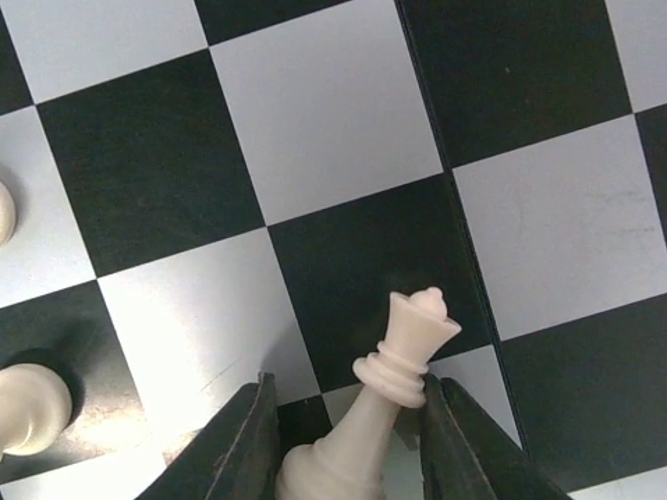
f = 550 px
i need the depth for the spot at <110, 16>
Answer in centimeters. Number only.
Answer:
8.8
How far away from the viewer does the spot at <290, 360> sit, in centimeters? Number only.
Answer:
9.7
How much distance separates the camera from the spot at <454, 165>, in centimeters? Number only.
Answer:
9.1
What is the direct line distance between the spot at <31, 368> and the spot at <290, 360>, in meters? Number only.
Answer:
0.045
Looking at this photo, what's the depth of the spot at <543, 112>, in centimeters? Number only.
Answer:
8.9
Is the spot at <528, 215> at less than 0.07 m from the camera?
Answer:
No.
